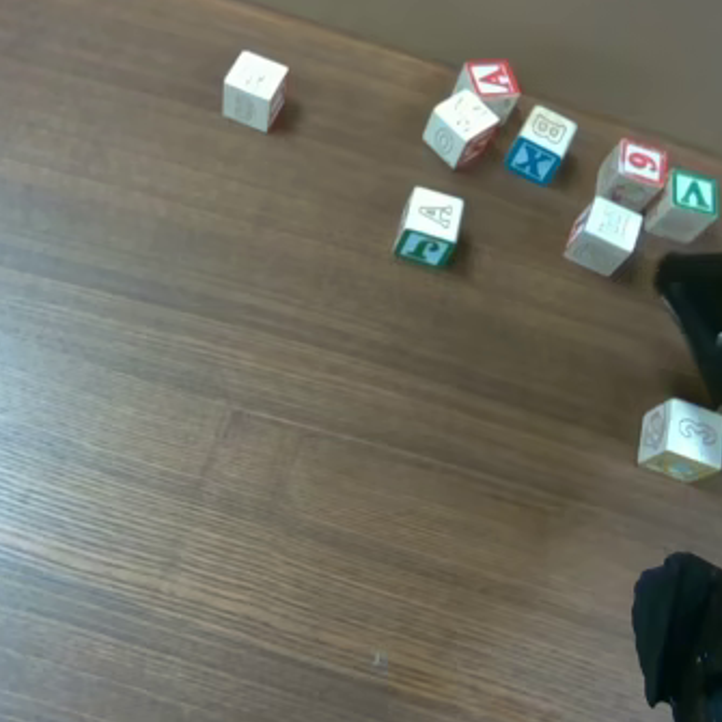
Question: Which would survive longer if the image were gradually cropped from the right: the pale cube at pixel x=604, y=235 or the cat cube at pixel x=460, y=130?
a. the pale cube
b. the cat cube
Answer: b

Question: On a mirror-reversed display of this view, which side of the pale cube at pixel x=604, y=235 would the cat cube at pixel x=460, y=130 show up on, right or left?
a. left
b. right
Answer: b

